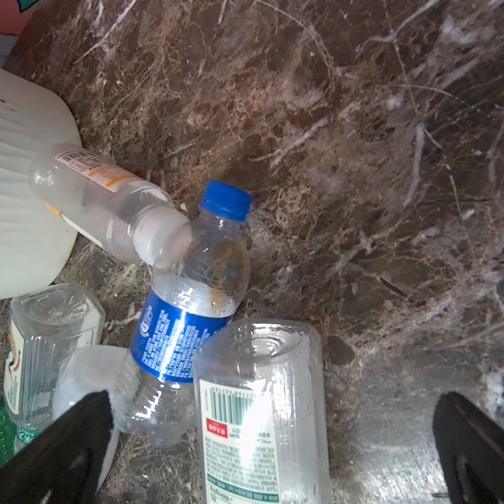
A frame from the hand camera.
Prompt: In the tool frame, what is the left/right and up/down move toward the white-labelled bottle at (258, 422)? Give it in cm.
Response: Shift 0.4 cm to the left and 4.8 cm down.

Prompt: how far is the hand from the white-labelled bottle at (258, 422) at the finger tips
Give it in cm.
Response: Approximately 5.6 cm.

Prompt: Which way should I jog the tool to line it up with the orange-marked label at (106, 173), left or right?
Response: left

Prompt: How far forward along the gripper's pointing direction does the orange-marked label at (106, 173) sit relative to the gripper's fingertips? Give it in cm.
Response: Still 16.9 cm.

